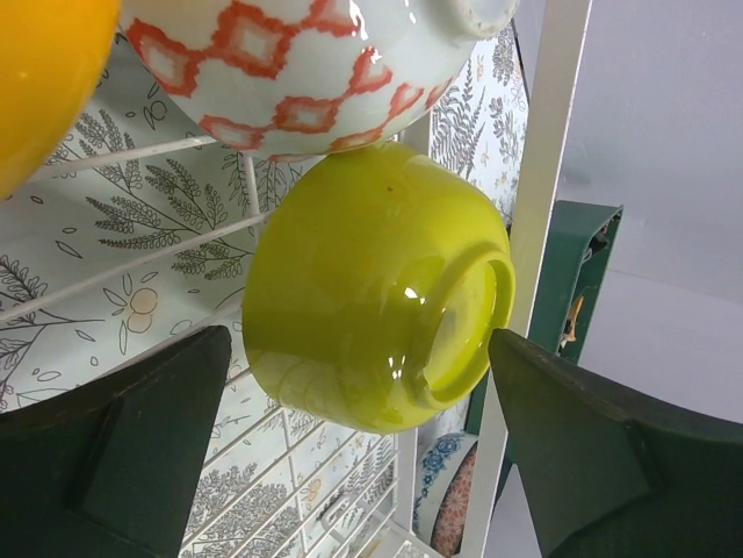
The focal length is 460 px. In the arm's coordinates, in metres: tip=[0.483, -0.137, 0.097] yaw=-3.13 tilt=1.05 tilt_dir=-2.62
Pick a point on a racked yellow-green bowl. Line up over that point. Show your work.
Racked yellow-green bowl: at (372, 291)
Where the gripper would land: (358, 338)
Error right in the image ≈ -0.009 m (measured parallel to the ground, though from here the point appears right of the landing spot)
Error up in the image ≈ 0.023 m
Image right, in the arm's axes = (cos(yaw), sin(yaw)) = (cos(-3.13), sin(-3.13)) = (-1.000, -0.012)
Image up, in the arm's axes = (-sin(yaw), cos(yaw)) = (0.012, -1.000)
Move = error right · image right + error up · image up = -0.009 · (-1.000, -0.012) + 0.023 · (0.012, -1.000) = (0.009, -0.023) m
Target = tip + move = (0.483, -0.137) + (0.009, -0.023) = (0.492, -0.160) m
Distance to move = √(0.009² + (-0.023)²) = 0.025 m
Lined up to begin with (within 0.02 m)? 0.025 ≥ 0.02, so no
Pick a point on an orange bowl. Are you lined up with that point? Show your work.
Orange bowl: at (47, 70)
Where the gripper would land: (358, 338)
Error right in the image ≈ -0.078 m
Error up in the image ≈ 0.080 m
Image right, in the arm's axes = (cos(yaw), sin(yaw)) = (cos(-3.13), sin(-3.13)) = (-1.000, -0.012)
Image up, in the arm's axes = (-sin(yaw), cos(yaw)) = (0.012, -1.000)
Move = error right · image right + error up · image up = -0.078 · (-1.000, -0.012) + 0.080 · (0.012, -1.000) = (0.079, -0.079) m
Target = tip + move = (0.483, -0.137) + (0.079, -0.079) = (0.562, -0.216) m
Distance to move = √(0.079² + (-0.079)²) = 0.112 m
Lined up (within 0.02 m)? 0.112 ≥ 0.02, so no
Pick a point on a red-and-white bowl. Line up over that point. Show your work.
Red-and-white bowl: at (302, 58)
Where the gripper would land: (358, 338)
Error right in the image ≈ -0.029 m
Error up in the image ≈ 0.082 m
Image right, in the arm's axes = (cos(yaw), sin(yaw)) = (cos(-3.13), sin(-3.13)) = (-1.000, -0.012)
Image up, in the arm's axes = (-sin(yaw), cos(yaw)) = (0.012, -1.000)
Move = error right · image right + error up · image up = -0.029 · (-1.000, -0.012) + 0.082 · (0.012, -1.000) = (0.030, -0.082) m
Target = tip + move = (0.483, -0.137) + (0.030, -0.082) = (0.513, -0.219) m
Distance to move = √(0.030² + (-0.082)²) = 0.087 m
Lined up to begin with (within 0.02 m)? 0.087 ≥ 0.02, so no
